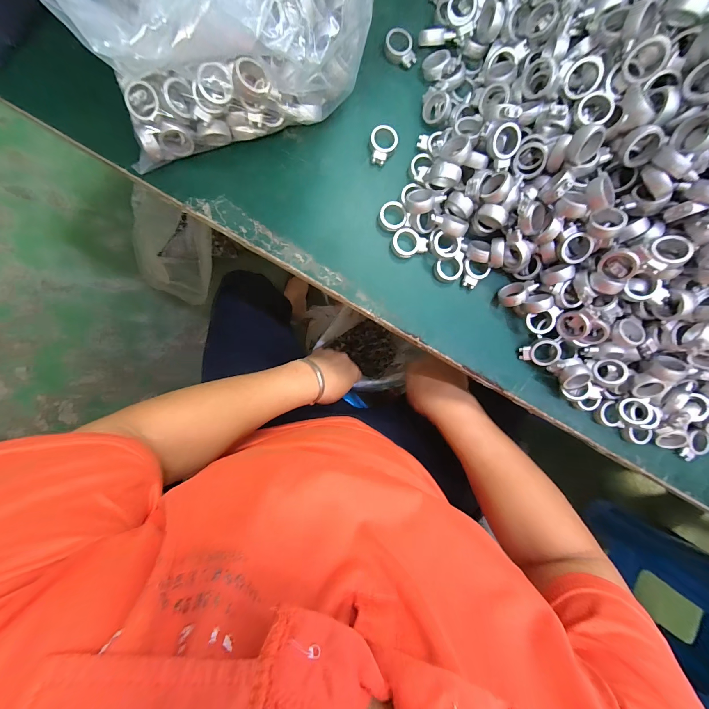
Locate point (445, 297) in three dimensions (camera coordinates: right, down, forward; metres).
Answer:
(0.089, -0.055, 0.301)

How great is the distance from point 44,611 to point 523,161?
1.333 feet

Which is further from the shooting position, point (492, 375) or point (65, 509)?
point (492, 375)

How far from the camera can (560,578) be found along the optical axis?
0.797 feet

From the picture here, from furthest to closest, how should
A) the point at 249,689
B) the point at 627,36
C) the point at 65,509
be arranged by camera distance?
the point at 627,36 > the point at 65,509 > the point at 249,689

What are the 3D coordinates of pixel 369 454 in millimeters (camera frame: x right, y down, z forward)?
(14, 95, 292)

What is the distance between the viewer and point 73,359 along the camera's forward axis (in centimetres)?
97.7

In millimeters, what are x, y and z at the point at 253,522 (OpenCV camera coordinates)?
(-52, 87, 160)

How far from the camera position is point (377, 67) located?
0.979 ft

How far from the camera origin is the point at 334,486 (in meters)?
0.208

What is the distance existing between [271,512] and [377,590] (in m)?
0.074

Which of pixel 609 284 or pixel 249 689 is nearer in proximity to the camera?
pixel 249 689

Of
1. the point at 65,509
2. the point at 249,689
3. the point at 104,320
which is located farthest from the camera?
the point at 104,320

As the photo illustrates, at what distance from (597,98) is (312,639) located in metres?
0.403

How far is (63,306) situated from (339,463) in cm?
116.0

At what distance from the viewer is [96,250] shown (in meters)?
0.936

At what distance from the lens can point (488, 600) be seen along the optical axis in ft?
0.586

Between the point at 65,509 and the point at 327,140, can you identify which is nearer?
the point at 65,509

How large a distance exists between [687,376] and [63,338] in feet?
4.567

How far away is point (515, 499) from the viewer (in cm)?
29.5

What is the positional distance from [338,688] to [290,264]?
10.79 inches

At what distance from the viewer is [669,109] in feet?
0.733

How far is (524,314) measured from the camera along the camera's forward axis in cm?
29.3
